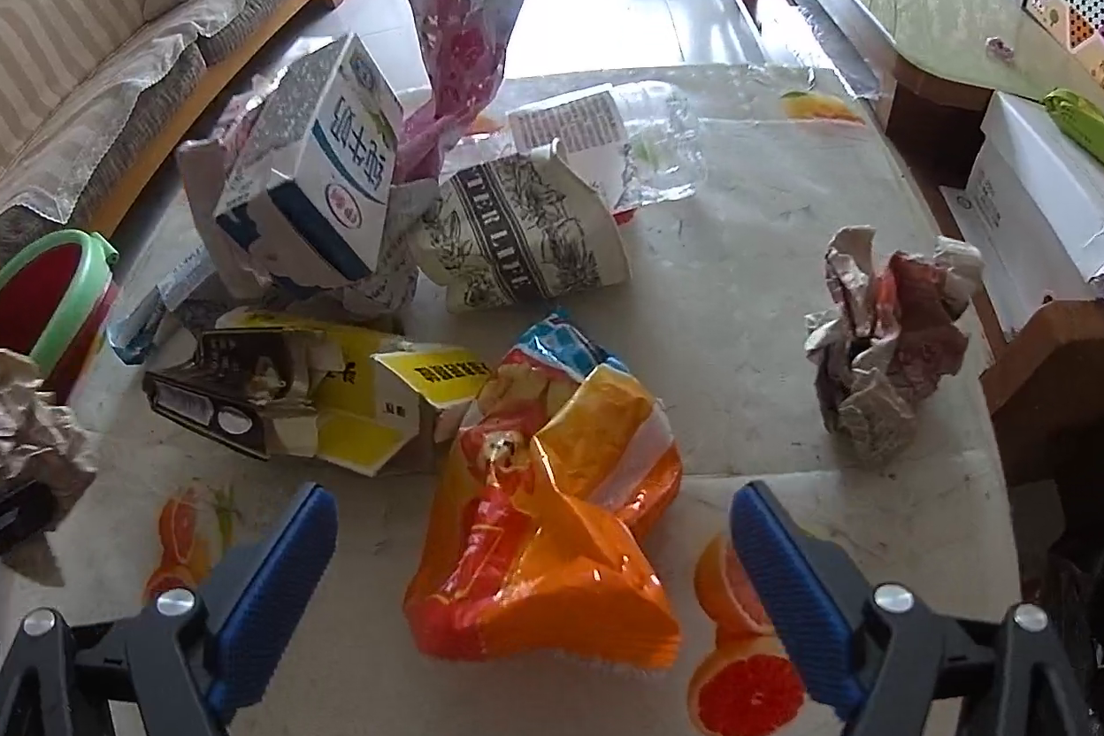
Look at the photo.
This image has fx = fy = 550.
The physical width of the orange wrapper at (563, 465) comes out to 7.1 centimetres.
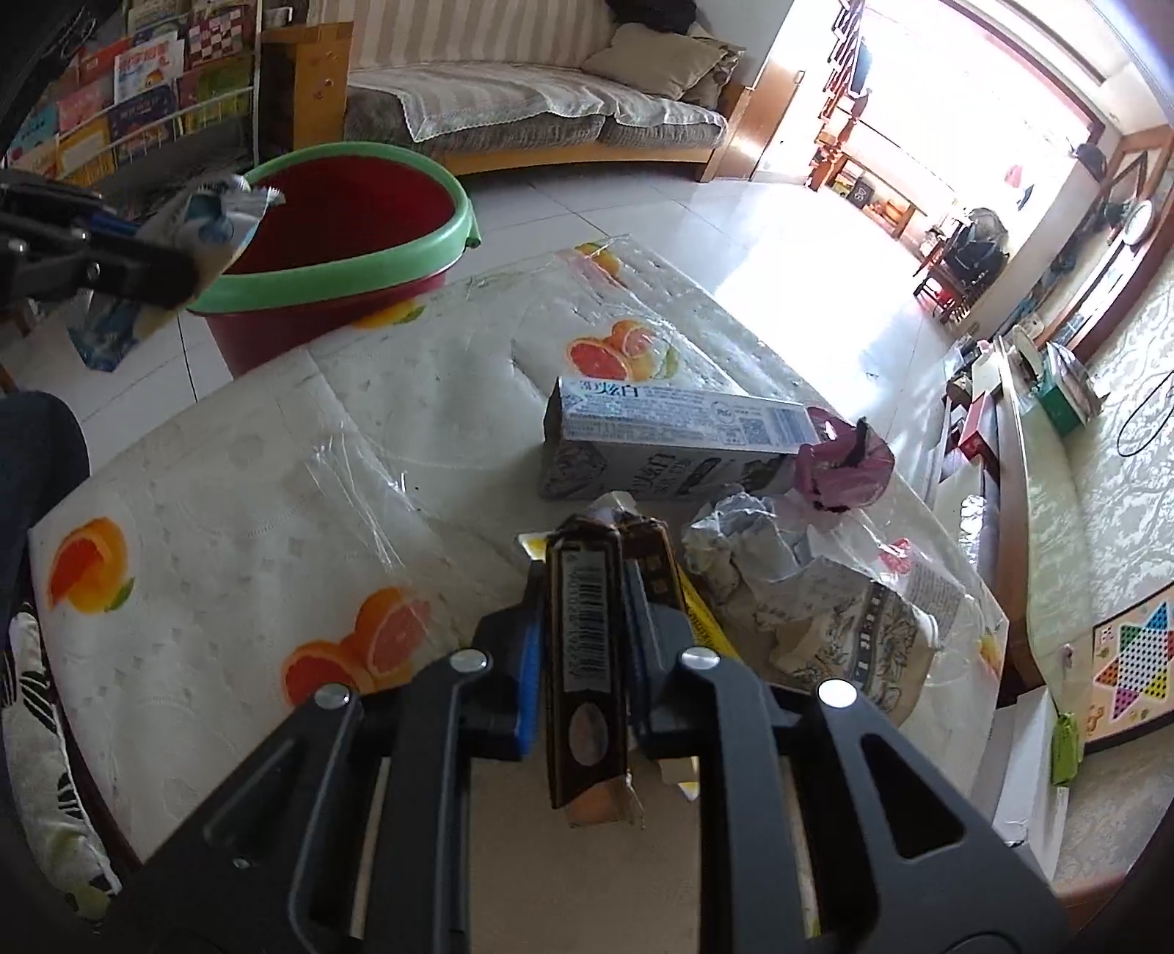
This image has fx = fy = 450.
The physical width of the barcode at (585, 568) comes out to 1.0 centimetres.
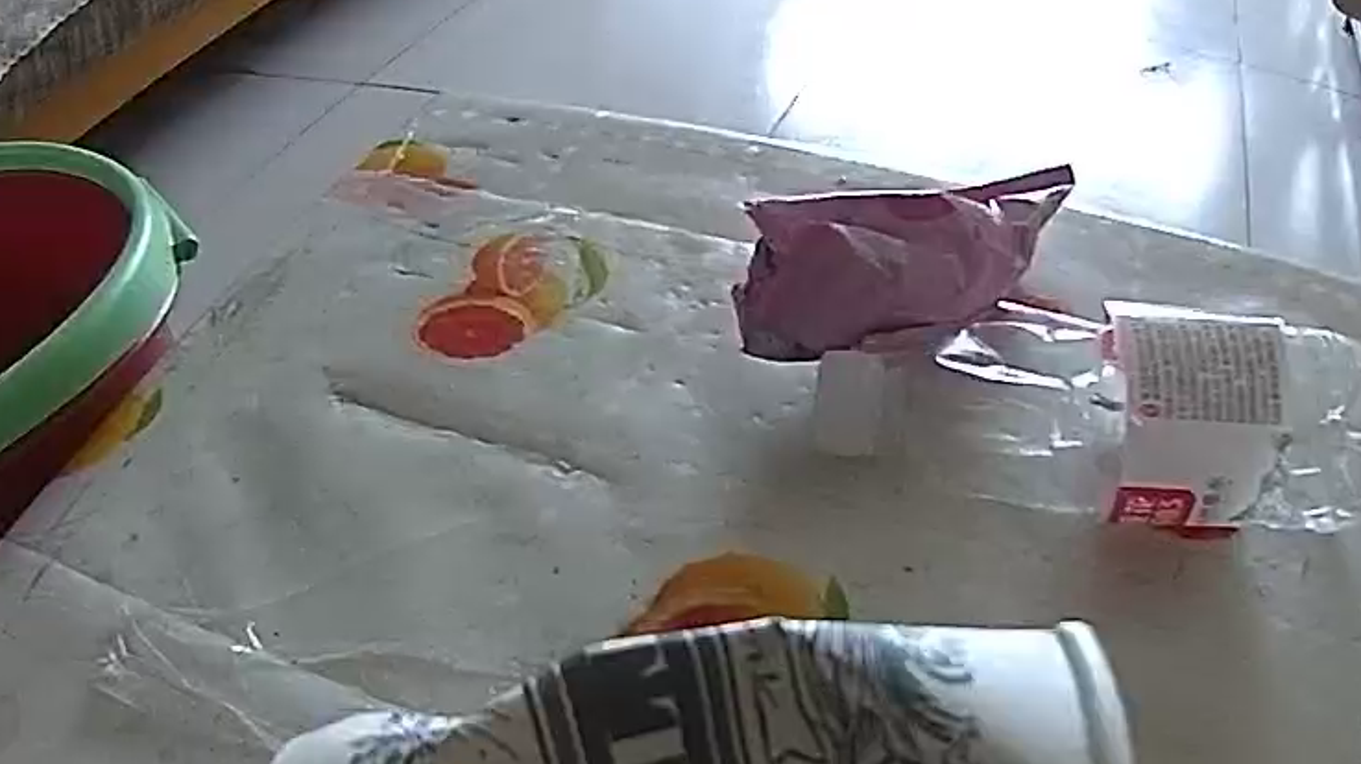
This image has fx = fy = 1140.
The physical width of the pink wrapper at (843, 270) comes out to 4.5 centimetres.
